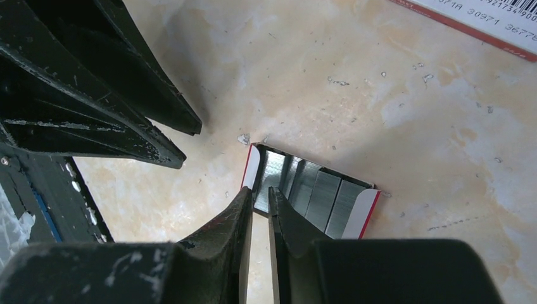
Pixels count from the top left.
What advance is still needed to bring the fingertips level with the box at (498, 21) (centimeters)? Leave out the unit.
2.3
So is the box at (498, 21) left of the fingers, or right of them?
right
